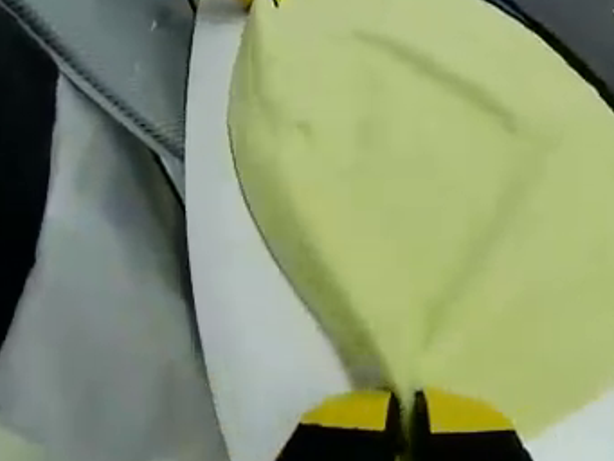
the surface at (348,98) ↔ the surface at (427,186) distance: 7.1cm
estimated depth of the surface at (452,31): 21.9cm
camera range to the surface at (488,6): 24.1cm
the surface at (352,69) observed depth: 20.6cm
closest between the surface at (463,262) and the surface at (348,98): the surface at (463,262)
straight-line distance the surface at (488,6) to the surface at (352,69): 14.8cm
